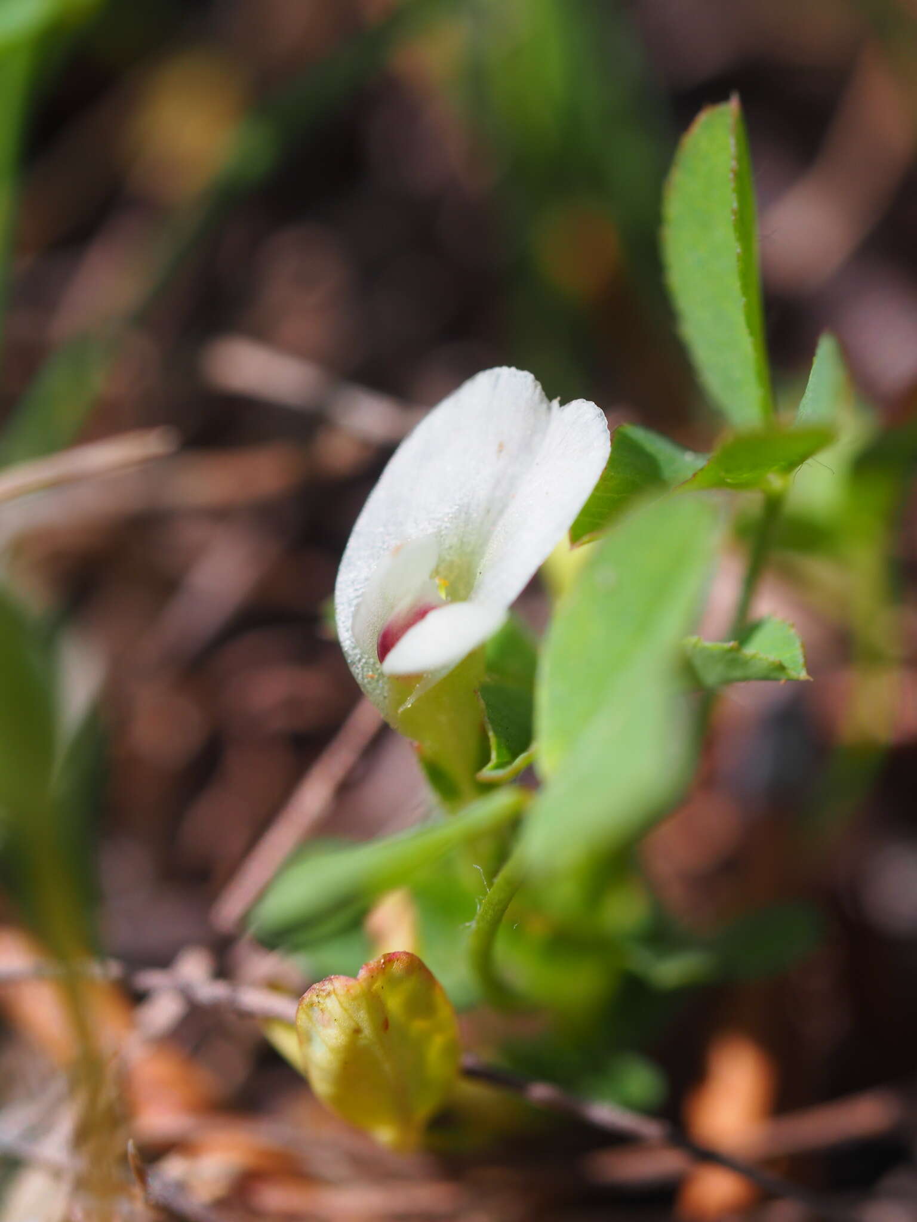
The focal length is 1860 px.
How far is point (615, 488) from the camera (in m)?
0.061
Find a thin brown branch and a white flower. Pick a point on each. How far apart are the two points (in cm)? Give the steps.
Thin brown branch: at (765, 1138), depth ~ 7.9 cm
White flower: at (462, 528), depth ~ 6.0 cm
Offset across the image ~ 2.8 cm
Depth offset = 7.9 - 6.0 = 1.9 cm
Total distance = sqrt(offset across the image**2 + depth offset**2) = sqrt(2.8**2 + 1.9**2) = 3.4 cm
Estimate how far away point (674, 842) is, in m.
0.096
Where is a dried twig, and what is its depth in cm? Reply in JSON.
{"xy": [296, 817], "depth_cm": 7.9}
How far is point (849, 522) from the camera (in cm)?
8.6
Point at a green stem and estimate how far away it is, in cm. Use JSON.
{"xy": [746, 591], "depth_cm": 6.7}
